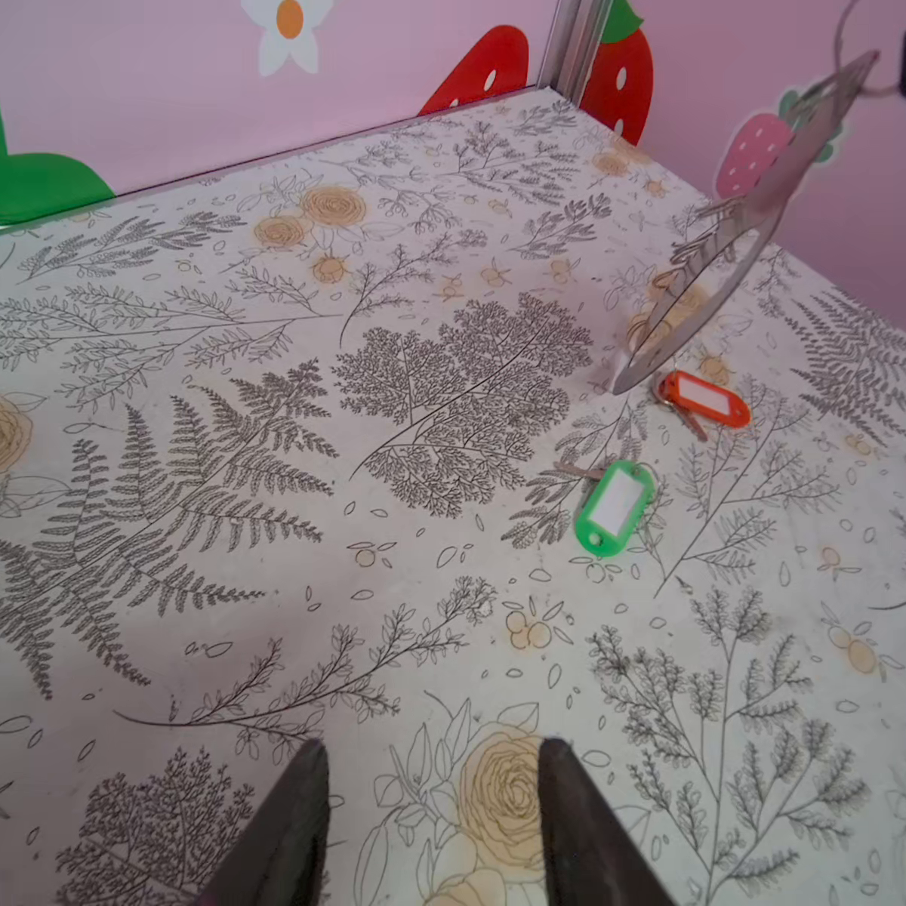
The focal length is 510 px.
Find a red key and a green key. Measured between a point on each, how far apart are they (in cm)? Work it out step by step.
Red key: pixel (706, 408), depth ≈ 26.3 cm
Green key: pixel (615, 510), depth ≈ 22.2 cm
Gap across the image ≈ 7.7 cm
Depth gap = 26.3 − 22.2 = 4.1 cm
Total distance = √(gap across the image² + depth gap²) = √(7.7² + 4.1²) = 8.7 cm
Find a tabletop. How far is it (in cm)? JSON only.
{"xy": [127, 470], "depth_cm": 20.3}
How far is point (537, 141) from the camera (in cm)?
39.0
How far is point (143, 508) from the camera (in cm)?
19.6
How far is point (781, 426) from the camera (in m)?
0.27
